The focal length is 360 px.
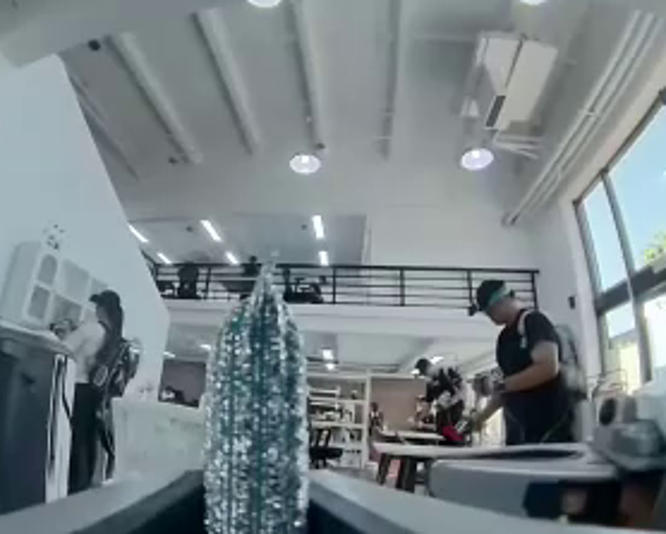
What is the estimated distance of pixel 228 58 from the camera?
5263 mm

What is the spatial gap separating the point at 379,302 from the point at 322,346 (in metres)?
1.462

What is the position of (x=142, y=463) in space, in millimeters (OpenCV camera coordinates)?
(-569, 626, 918)

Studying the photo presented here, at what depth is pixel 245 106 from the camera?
20.279ft

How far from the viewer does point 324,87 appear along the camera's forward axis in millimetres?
5961

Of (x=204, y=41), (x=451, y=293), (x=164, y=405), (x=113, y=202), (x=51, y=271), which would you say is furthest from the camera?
(x=451, y=293)

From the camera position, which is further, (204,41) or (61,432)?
(204,41)

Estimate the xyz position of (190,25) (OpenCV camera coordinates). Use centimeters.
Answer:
(-196.4, -376.1, 461.9)

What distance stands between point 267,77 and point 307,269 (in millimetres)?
3609

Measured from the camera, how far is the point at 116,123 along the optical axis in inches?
233.37

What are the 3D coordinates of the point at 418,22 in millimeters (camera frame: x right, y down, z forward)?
(1361, -3469, 4768)

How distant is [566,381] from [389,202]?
17.288ft

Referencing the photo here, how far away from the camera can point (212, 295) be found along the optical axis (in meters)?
6.984

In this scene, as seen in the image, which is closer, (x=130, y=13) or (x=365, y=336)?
(x=130, y=13)

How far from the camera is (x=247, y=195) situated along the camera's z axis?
270.38 inches

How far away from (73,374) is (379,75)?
19.886 ft

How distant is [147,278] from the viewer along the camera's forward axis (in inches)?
173.77

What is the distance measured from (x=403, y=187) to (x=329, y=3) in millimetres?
3425

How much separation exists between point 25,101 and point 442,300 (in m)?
6.324

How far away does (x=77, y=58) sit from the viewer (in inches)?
170.58

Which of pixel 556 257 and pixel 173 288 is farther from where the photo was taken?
pixel 173 288

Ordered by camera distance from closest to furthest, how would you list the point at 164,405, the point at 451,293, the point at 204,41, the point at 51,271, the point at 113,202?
the point at 164,405 < the point at 51,271 < the point at 113,202 < the point at 204,41 < the point at 451,293

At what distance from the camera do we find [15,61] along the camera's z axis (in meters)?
1.259
